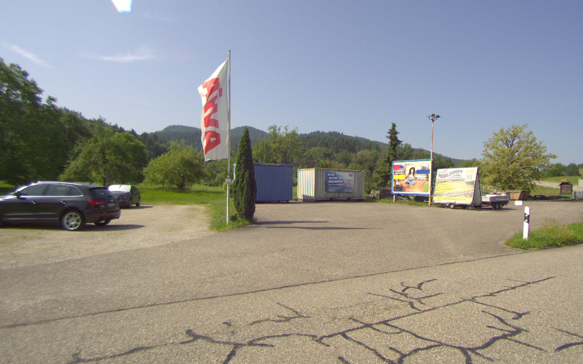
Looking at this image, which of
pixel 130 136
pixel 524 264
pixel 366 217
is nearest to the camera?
pixel 524 264

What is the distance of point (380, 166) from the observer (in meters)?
37.4

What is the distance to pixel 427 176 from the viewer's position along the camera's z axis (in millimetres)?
25369

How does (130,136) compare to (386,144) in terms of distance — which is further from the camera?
(130,136)

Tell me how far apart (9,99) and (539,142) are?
210 feet

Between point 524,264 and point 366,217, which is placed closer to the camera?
point 524,264

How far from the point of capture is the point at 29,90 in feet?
103

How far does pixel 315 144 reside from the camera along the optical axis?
4510cm

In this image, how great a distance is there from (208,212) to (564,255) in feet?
49.8

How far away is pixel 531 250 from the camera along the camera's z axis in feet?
27.6

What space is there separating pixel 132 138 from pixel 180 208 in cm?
6680

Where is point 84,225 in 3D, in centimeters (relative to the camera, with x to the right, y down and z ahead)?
(-769, 157, 1213)

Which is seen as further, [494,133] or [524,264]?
[494,133]

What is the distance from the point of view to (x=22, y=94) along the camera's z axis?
103 ft

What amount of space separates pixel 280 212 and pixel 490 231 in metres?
8.80

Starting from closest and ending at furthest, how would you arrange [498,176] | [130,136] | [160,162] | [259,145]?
[160,162] → [259,145] → [498,176] → [130,136]

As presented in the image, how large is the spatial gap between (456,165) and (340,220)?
1454 cm

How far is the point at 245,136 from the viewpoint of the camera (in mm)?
12835

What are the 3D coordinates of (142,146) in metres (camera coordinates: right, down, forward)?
(-36.84, -8.50, 80.61)

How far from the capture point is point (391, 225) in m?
12.2

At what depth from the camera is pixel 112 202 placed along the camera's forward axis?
1249 centimetres

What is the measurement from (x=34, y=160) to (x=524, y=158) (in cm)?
5770

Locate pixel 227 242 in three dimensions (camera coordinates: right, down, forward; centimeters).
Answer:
(-169, 155, 857)
